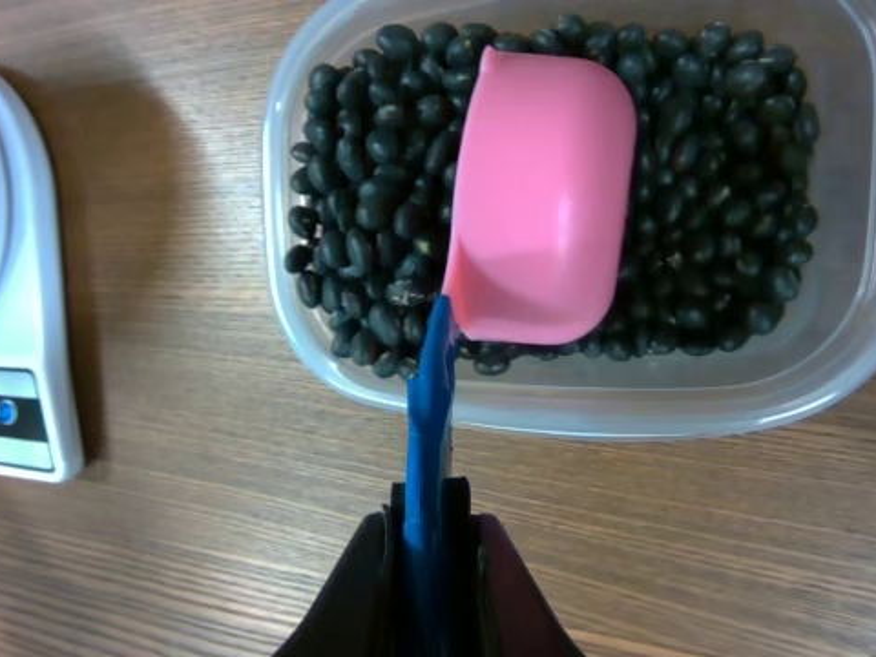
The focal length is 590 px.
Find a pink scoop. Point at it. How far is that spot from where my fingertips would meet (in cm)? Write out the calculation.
Where the fingertips would meet: at (434, 544), depth ≈ 9.5 cm
Pink scoop: at (548, 135), depth ≈ 12.9 cm
Forward = object depth - fingertip depth = 12.9 - 9.5 = 3.4 cm
Right of the fingertips ≈ 2.5 cm
Down from the fingertips ≈ -7.7 cm
Distance = √(forward² + right² + down²) = √(3.4² + 2.5² + (-7.7)²) = 8.8 cm
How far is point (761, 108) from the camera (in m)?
0.156
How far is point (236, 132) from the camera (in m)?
0.259
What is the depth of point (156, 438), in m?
0.295
